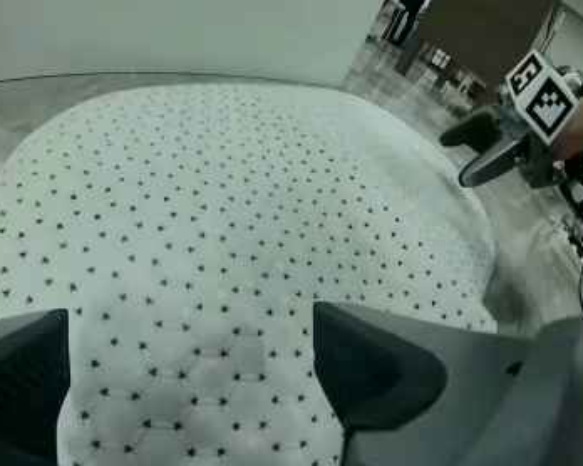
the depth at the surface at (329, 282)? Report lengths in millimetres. 185
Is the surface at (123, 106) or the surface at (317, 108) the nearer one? surface at (123, 106)
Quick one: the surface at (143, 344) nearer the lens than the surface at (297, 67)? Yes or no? Yes.
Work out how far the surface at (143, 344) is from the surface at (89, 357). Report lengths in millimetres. 27
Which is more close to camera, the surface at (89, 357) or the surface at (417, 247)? surface at (89, 357)
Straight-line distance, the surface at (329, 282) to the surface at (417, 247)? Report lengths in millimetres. 128
